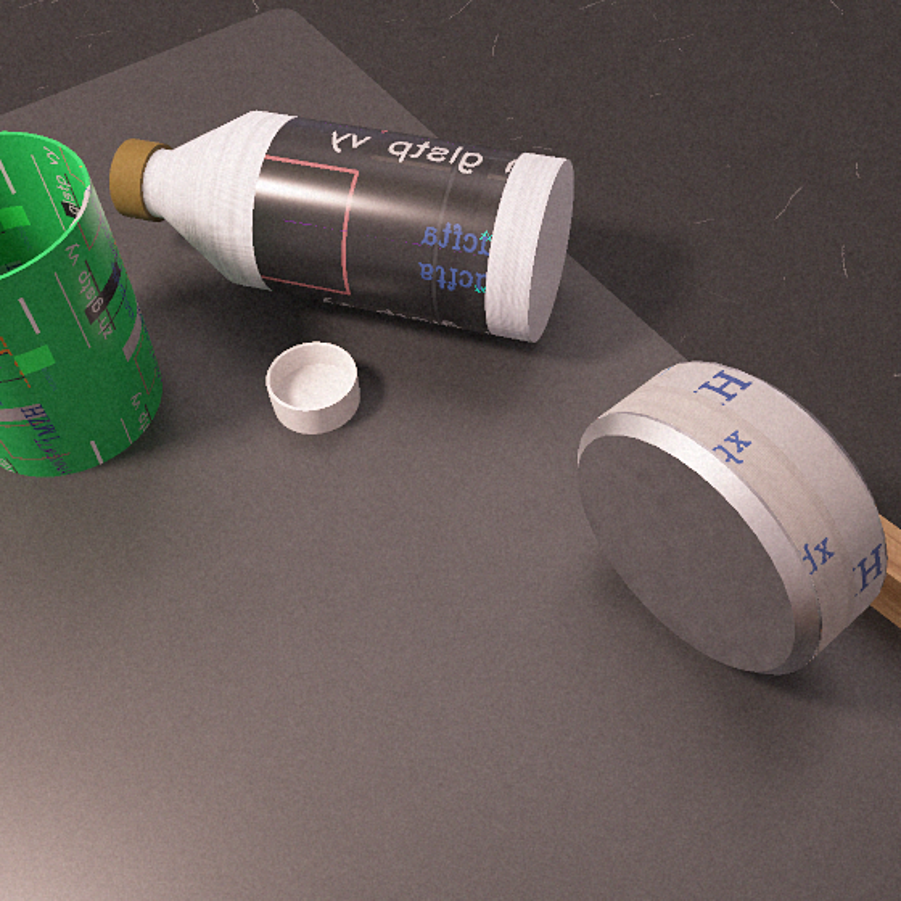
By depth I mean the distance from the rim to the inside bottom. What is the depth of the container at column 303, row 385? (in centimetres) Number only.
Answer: 1.0
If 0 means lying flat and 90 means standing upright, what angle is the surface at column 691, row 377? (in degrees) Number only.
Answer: 33
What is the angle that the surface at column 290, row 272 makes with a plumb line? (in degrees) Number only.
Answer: 3
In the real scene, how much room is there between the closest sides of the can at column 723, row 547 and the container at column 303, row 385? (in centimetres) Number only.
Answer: 9.3
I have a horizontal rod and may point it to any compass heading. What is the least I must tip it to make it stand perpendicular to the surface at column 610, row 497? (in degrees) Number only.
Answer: 0
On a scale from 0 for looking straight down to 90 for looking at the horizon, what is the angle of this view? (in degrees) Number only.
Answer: 37
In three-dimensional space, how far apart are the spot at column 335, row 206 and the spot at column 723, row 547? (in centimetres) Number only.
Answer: 17.8
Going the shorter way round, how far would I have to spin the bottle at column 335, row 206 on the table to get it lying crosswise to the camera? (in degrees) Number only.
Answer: 18
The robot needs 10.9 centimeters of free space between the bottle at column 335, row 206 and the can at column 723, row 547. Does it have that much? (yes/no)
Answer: no
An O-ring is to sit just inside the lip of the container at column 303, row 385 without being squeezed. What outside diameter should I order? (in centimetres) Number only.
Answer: 2.9
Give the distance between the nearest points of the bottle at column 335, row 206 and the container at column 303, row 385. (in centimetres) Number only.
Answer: 1.7
